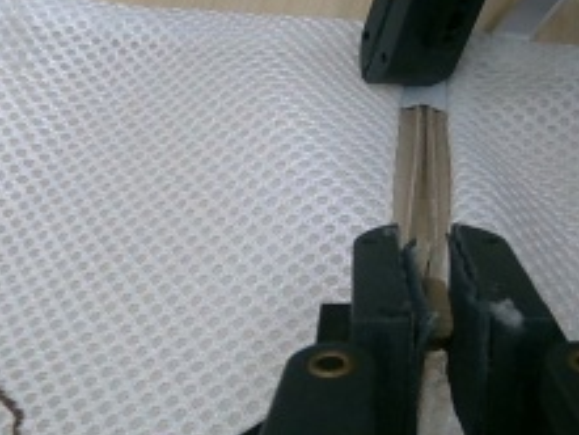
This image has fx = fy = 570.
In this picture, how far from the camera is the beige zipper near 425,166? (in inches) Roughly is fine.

It's roughly 6 inches from the lens.

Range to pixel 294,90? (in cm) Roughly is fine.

Pixel 294,90 sits about 17 centimeters away.

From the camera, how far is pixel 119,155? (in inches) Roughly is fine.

7 inches or so.

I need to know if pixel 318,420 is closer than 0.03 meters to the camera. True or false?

False.

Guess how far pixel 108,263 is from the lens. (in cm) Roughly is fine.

Close to 16 centimeters.

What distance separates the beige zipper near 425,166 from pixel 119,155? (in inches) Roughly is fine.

Approximately 3 inches.

